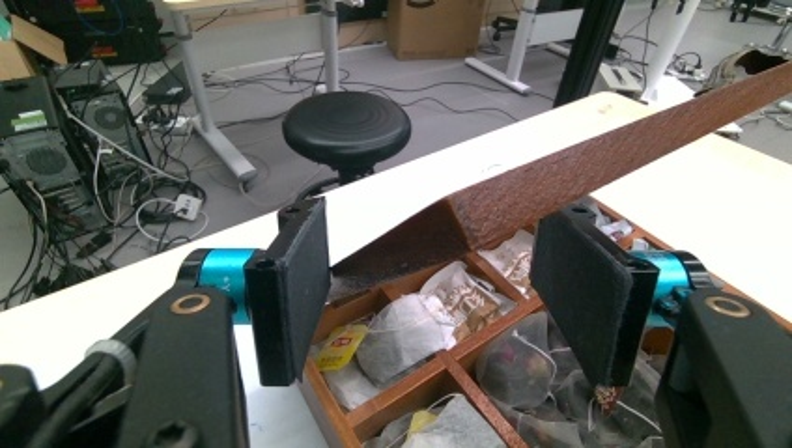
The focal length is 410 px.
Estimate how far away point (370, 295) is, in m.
0.24
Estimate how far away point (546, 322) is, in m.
0.24
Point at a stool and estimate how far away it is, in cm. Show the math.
Location: (348, 127)
Opposite edges: (298, 151), (404, 113)
Span in the image = √((404 − 298)² + (151 − 113)²) = 113 px
Actual span ≈ 28.3 cm
Depth = focal length × actual span / span in the image = 410 × 28.3 / 113 = 102.7 cm
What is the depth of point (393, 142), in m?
0.95
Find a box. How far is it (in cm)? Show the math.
Location: (432, 25)
Opposite edges: (387, 29), (479, 29)
Span in the image = 479 − 387 = 92 px
Actual span ≈ 56.7 cm
Depth = focal length × actual span / span in the image = 410 × 56.7 / 92 = 252.7 cm
